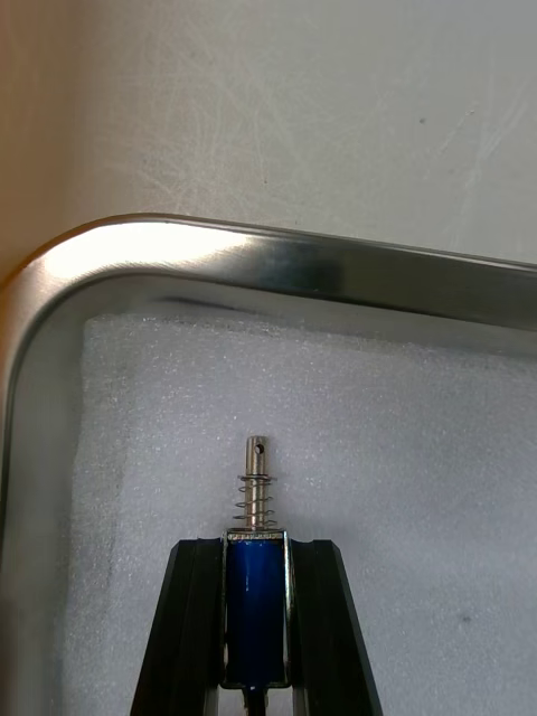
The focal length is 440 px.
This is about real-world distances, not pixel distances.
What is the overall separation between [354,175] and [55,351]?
83 millimetres

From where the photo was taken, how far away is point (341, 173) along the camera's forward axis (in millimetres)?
110

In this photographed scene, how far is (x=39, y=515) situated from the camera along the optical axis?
0.101 meters

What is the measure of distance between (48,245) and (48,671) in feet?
0.363

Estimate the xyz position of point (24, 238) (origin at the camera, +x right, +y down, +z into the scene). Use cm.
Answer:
(-6.2, -2.9, 11.5)

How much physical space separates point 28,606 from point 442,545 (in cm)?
10.4

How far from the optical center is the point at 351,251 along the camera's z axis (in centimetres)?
8.2

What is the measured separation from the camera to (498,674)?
117mm

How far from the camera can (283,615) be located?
92 millimetres

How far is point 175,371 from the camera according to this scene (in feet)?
0.370

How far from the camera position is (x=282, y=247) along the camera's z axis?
0.272 ft

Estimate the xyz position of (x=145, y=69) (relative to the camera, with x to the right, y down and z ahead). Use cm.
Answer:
(-2.8, -7.0, 11.0)

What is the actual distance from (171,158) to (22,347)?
59 millimetres

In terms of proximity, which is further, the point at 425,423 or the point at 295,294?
the point at 425,423

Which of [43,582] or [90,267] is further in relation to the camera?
[43,582]

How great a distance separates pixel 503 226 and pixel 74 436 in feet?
0.393

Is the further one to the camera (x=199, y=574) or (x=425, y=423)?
(x=425, y=423)

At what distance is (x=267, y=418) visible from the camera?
113 millimetres

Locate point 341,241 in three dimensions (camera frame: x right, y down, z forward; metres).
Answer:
(0.016, -0.020, 0.082)

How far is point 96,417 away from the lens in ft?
0.371

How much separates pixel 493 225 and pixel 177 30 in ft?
0.306
